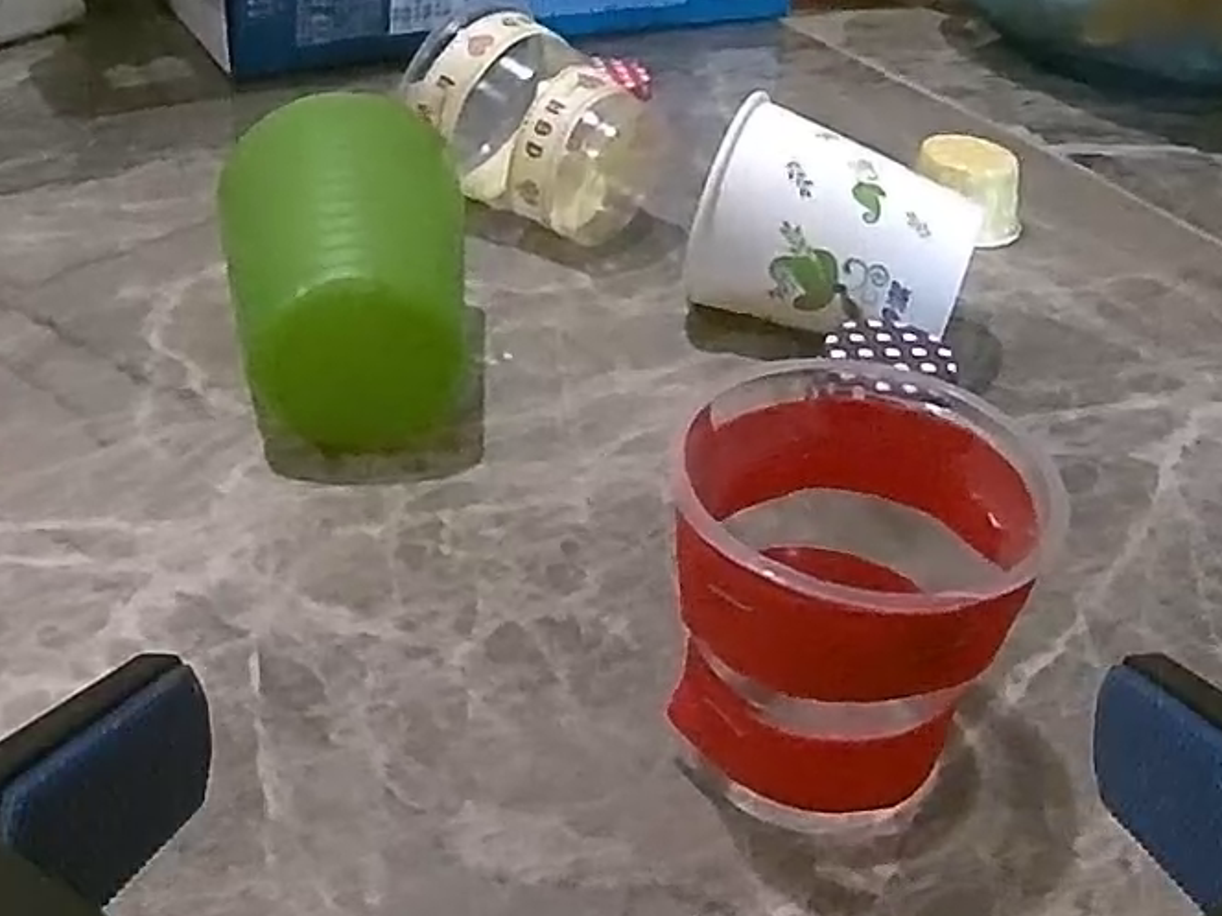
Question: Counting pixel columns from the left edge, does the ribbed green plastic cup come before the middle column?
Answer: yes

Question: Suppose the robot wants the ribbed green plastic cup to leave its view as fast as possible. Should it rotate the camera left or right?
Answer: right

